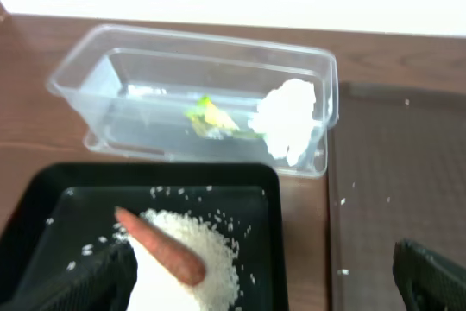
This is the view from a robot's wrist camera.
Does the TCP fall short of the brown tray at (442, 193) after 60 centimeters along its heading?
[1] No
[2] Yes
[1]
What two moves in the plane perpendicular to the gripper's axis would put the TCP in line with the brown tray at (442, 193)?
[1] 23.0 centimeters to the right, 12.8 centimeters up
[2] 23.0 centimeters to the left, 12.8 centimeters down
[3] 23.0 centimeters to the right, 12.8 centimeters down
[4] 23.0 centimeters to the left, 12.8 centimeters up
[3]
